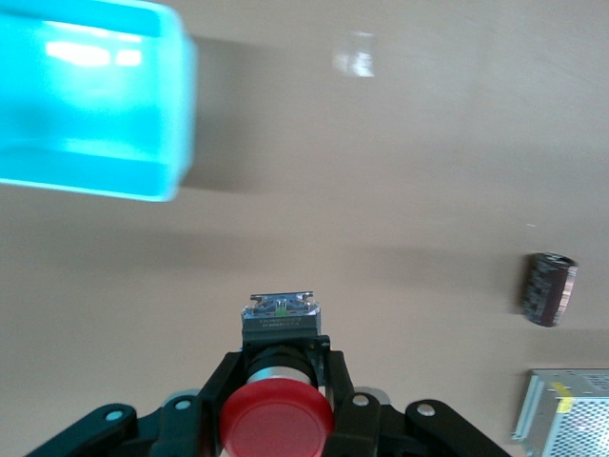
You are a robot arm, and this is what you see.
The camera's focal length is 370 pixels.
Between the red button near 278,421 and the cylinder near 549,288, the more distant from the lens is the cylinder.
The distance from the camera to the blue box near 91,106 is 27.1 cm.
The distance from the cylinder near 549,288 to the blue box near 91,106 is 39.7 cm.
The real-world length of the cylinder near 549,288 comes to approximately 6.3 cm.
